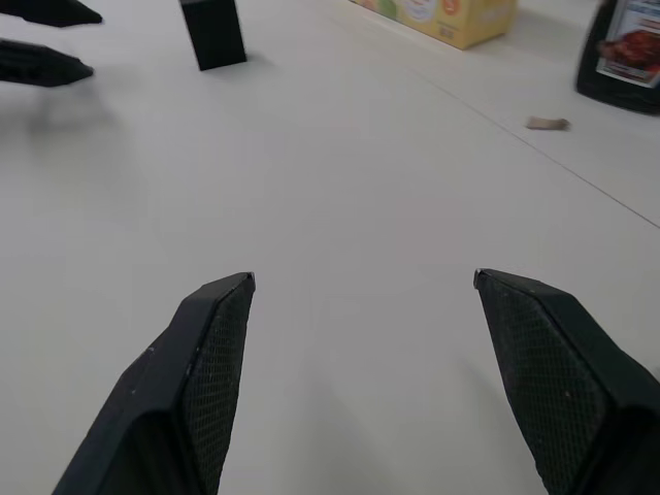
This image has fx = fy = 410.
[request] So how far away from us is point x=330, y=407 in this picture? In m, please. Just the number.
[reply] 0.117
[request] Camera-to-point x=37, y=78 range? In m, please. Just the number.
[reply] 0.321
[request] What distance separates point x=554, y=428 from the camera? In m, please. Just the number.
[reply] 0.067
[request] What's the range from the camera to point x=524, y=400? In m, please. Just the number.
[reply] 0.077
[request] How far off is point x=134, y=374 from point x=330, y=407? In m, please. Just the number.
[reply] 0.069
